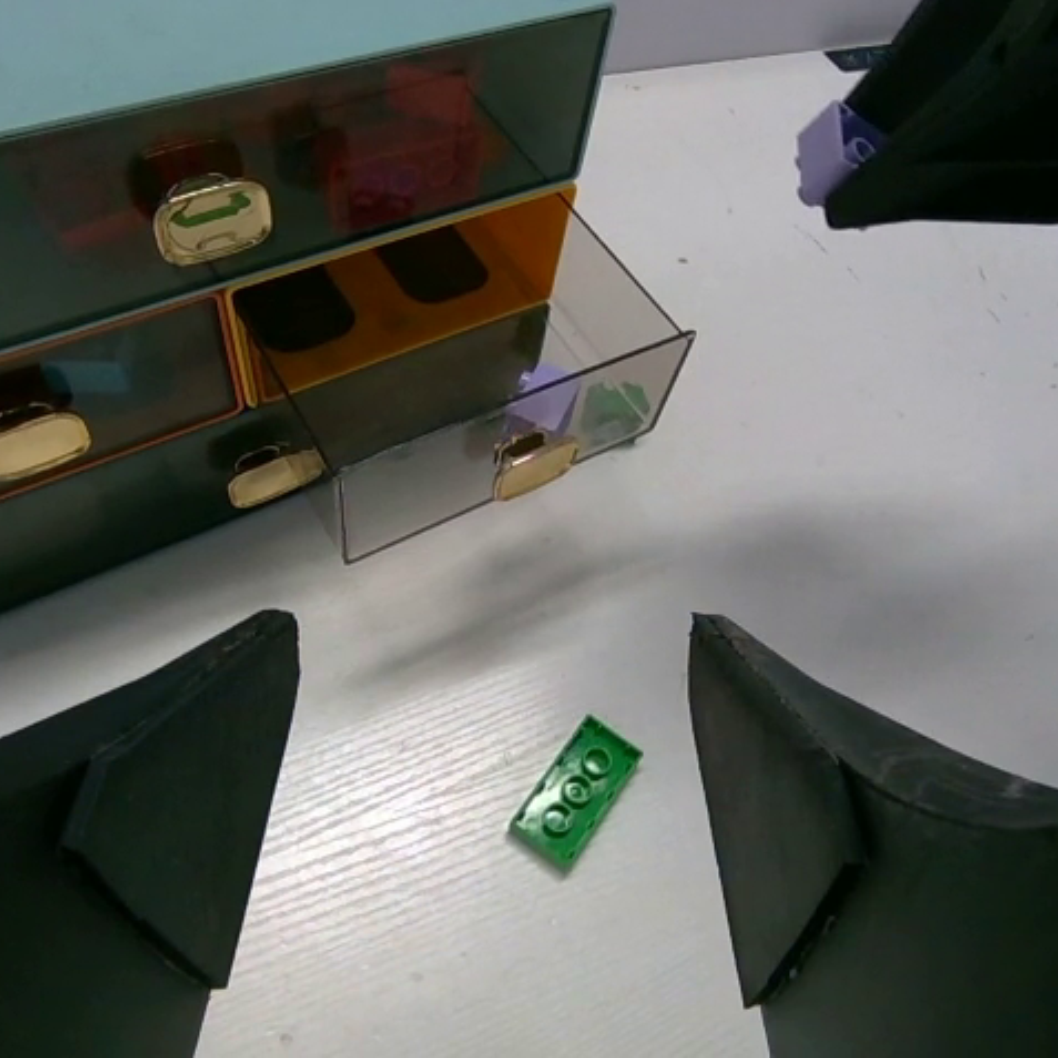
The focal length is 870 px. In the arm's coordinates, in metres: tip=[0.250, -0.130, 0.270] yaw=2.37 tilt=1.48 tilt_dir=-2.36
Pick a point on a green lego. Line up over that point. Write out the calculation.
Green lego: at (560, 819)
Going straight down, the gripper lands at: (414, 920)
Error right in the picture ~ 0.061 m
Error up in the picture ~ 0.044 m
Picture right, in the arm's axes = (cos(yaw), sin(yaw)) = (cos(2.37), sin(2.37)) = (-0.717, 0.697)
Picture up, in the arm's axes = (-sin(yaw), cos(yaw)) = (-0.697, -0.717)
Move = error right * picture right + error up * picture up = 0.061 * (-0.717, 0.697) + 0.044 * (-0.697, -0.717) = (-0.074, 0.011) m
New position = tip + move = (0.250, -0.130) + (-0.074, 0.011) = (0.176, -0.119) m
Length of the move = sqrt((-0.074)**2 + 0.011**2) = 0.075 m
Already lined up (within 0.02 m)? 0.075 >= 0.02, so no
